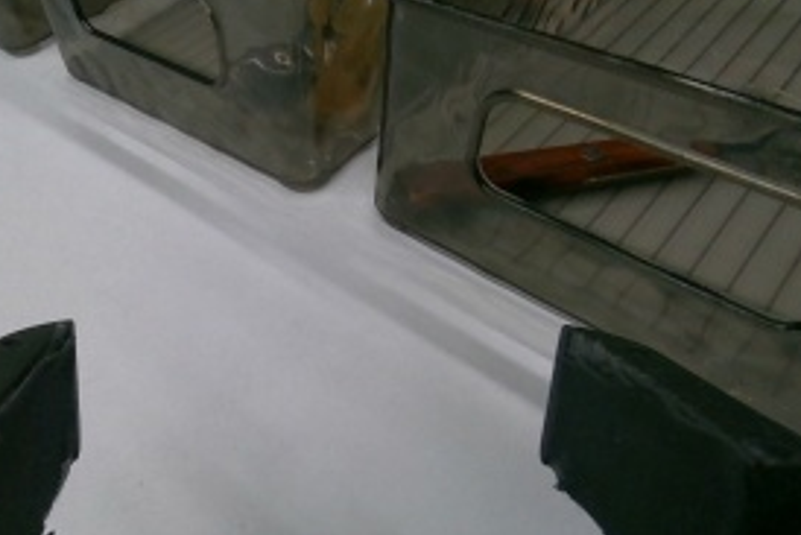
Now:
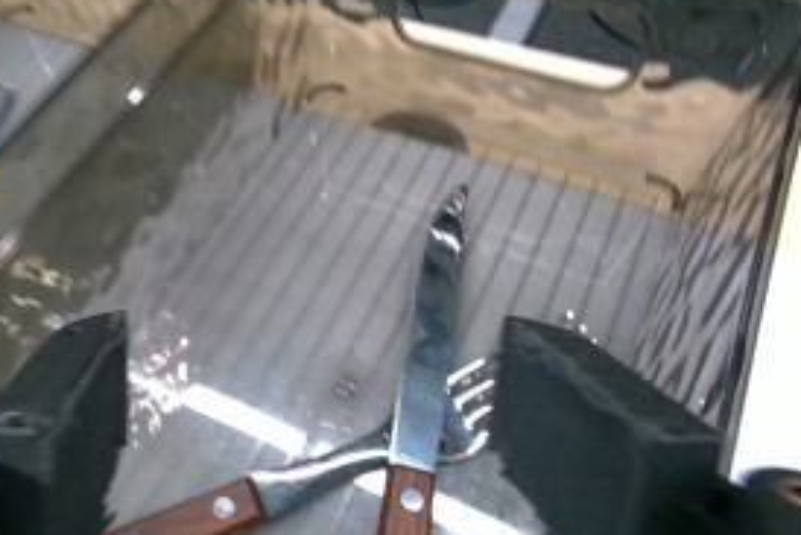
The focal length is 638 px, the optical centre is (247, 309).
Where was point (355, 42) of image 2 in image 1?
out of view
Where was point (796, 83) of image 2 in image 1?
out of view
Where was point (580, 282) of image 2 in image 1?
out of view
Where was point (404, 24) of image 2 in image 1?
out of view
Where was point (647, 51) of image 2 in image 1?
out of view
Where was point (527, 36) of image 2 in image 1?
out of view
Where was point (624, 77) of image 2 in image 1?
out of view
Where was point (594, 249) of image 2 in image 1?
out of view
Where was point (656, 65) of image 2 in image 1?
out of view
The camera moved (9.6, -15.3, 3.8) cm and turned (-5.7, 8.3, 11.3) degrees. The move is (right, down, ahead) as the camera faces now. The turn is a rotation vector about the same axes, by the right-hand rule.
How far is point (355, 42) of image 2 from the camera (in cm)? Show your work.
Match in image 1: out of view, so can't triangulate
Estimated depth ≈ 24.7 cm
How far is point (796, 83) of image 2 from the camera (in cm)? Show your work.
Match in image 1: out of view, so can't triangulate
Estimated depth ≈ 15.5 cm
